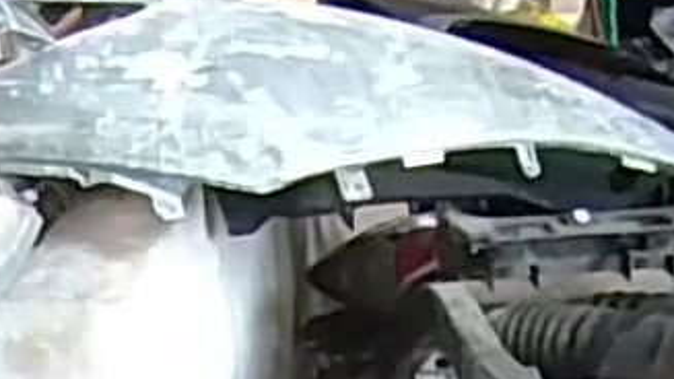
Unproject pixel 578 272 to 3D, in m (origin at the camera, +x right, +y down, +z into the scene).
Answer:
(0.190, 0.066, 1.045)

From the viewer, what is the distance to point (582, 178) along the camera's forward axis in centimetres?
107.5

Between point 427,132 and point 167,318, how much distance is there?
9.08 inches

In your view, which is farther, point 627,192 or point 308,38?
point 627,192

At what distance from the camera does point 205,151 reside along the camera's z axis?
818 millimetres

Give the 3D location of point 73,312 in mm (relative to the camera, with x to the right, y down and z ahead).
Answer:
(-167, 78, 816)

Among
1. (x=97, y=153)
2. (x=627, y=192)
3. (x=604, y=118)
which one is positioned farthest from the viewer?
(x=627, y=192)

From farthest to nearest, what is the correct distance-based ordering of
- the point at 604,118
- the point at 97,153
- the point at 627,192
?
the point at 627,192
the point at 604,118
the point at 97,153

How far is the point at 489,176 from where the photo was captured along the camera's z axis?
2.882 ft

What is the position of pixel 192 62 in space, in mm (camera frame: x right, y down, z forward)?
(-95, -84, 851)

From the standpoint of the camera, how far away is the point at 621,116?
0.92 m

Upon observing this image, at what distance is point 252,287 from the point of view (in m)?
1.19

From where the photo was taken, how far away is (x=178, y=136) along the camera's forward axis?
82.5 cm

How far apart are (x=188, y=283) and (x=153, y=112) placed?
6.65 inches

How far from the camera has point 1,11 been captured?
2.613 ft

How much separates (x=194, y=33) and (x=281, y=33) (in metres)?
0.06

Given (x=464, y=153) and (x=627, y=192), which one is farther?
(x=627, y=192)

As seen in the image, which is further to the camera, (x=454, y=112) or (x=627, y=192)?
(x=627, y=192)

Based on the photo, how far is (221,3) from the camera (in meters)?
0.89

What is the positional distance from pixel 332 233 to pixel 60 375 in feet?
3.05

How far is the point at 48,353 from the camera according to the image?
0.82 metres

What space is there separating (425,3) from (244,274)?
11.55 inches

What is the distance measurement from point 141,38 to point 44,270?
0.17m
